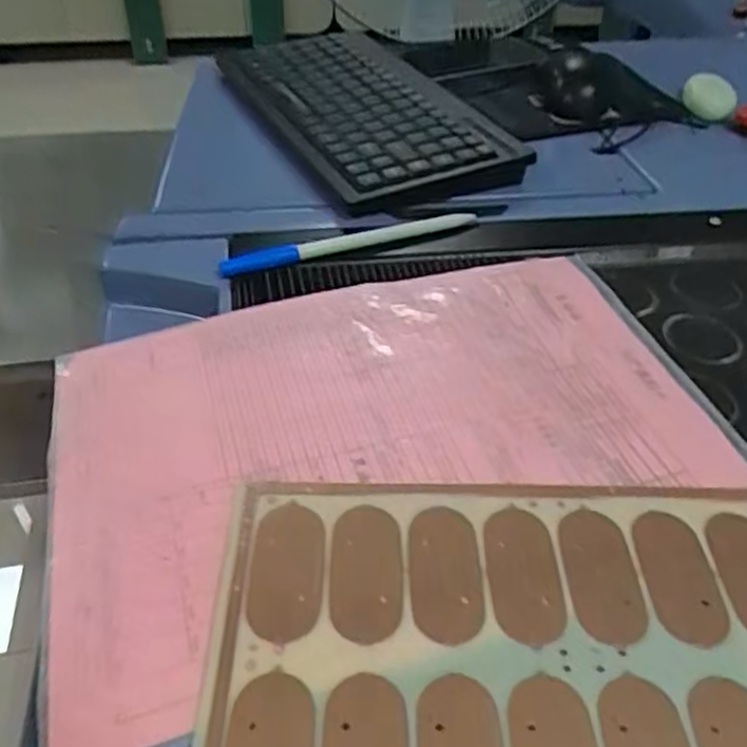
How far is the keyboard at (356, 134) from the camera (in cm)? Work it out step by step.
Opposite edges: (217, 58), (534, 160)
Physical size ≈ 26.5 cm
Size in pixels = √((534 − 217)² + (160 − 58)²) = 333 px
Focal length ≈ 690 px
Depth = focal length × physical size ÷ size in pixels = 690 × 26.5 ÷ 333 = 54.9 cm
